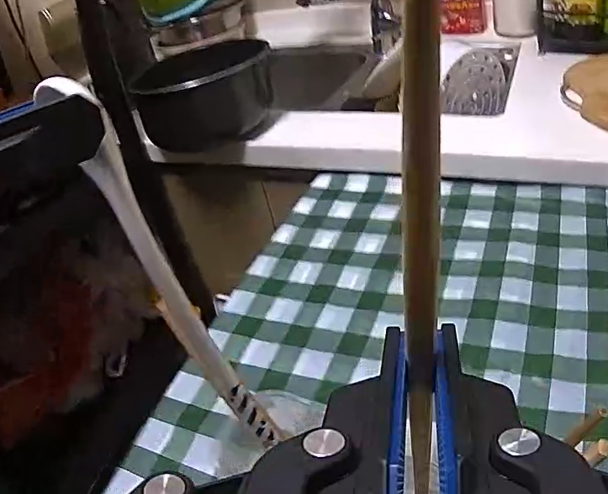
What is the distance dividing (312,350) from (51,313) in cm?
55.5

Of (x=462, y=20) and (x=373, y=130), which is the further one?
(x=462, y=20)

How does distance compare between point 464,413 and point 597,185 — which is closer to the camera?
point 464,413

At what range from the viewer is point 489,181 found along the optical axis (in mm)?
633

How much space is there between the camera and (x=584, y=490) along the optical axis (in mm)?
62

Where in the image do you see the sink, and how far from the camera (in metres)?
(319,72), 0.992 metres

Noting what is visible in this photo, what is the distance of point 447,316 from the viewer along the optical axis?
47.8 cm

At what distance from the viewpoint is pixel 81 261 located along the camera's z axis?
92.0 cm

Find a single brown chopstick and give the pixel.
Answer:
(421, 139)

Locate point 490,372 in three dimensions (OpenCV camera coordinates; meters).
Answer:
(0.156, 0.110, 0.414)

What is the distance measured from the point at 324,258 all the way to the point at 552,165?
11.84 inches

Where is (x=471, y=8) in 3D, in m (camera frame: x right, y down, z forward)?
(0.330, -0.497, 0.948)

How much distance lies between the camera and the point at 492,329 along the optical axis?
0.451 metres

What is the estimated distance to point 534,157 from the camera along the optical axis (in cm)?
57.8

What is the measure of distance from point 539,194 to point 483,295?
193mm

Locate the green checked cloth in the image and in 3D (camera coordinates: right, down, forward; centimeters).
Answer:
(504,257), at (21.2, 1.2, 52.1)

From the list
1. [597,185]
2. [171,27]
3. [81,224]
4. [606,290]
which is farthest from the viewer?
[171,27]

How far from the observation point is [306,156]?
726 mm

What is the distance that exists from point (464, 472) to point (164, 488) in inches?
1.89

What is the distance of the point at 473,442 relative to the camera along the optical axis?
0.080 meters

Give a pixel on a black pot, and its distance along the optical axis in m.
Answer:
[205, 93], 0.676 m
